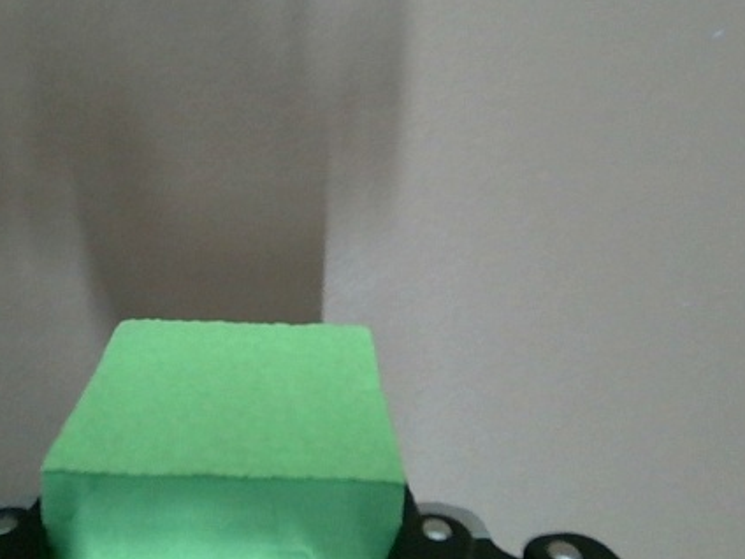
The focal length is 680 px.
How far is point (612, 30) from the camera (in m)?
0.19
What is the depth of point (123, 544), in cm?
11.2
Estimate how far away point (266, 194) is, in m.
0.20
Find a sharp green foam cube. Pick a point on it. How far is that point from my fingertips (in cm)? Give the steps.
Where the fingertips would meet: pixel (238, 486), depth ≈ 16.4 cm
Sharp green foam cube: pixel (224, 477), depth ≈ 10.9 cm
Forward = object depth - fingertip depth = 10.9 - 16.4 = -5.5 cm
Right of the fingertips ≈ 0.1 cm
Down from the fingertips ≈ -2.2 cm
Distance = √(forward² + right² + down²) = √((-5.5)² + 0.1² + (-2.2)²) = 5.9 cm
